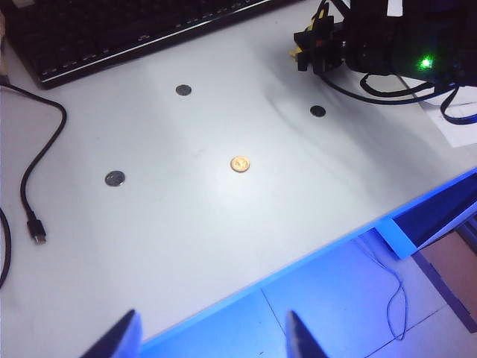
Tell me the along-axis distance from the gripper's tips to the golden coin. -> The golden coin: 25.5 centimeters.
